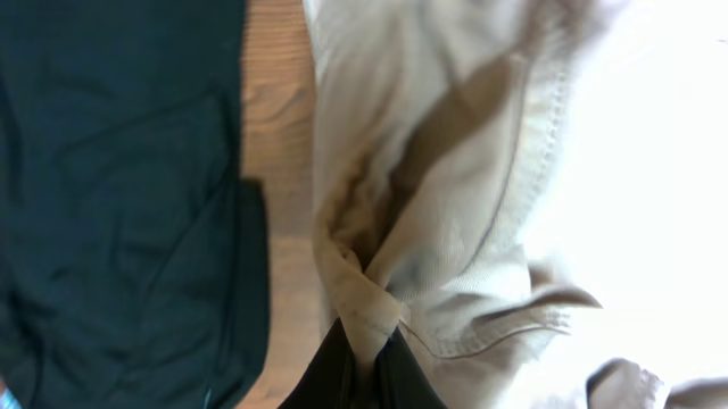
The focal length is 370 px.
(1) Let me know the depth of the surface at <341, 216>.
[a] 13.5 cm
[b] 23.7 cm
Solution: b
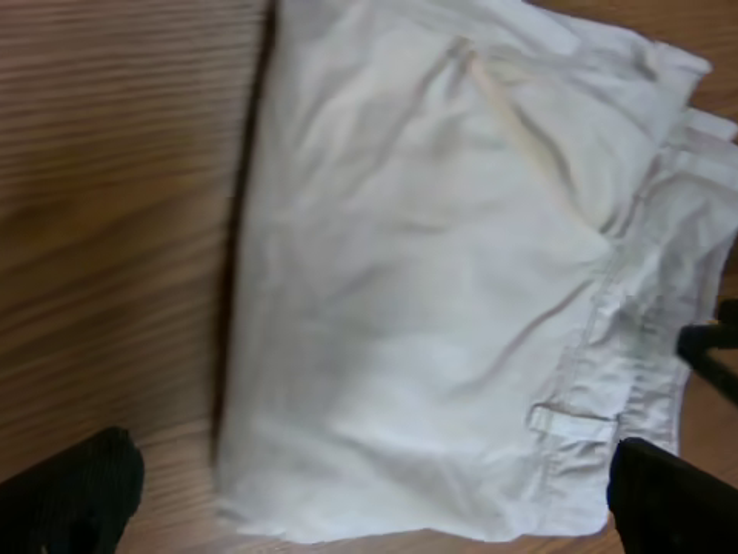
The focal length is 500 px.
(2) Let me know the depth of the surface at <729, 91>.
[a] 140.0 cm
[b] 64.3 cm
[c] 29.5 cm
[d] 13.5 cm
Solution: c
